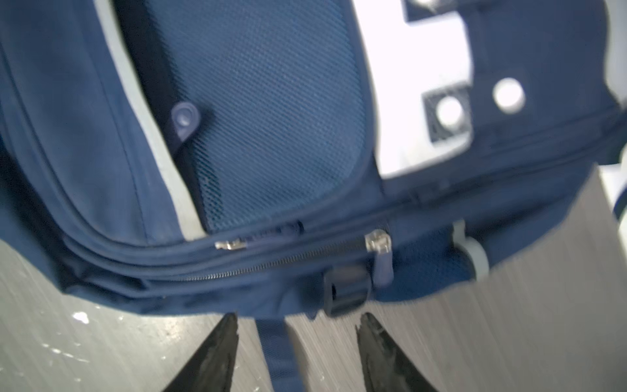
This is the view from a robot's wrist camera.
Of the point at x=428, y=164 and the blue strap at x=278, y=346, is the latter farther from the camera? yep
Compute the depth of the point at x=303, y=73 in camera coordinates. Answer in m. ~0.106 m
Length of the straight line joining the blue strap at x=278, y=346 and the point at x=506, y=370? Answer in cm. ~24.4 cm
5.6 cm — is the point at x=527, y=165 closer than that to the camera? nope
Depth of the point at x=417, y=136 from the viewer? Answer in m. ~0.118 m
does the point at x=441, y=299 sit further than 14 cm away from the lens yep
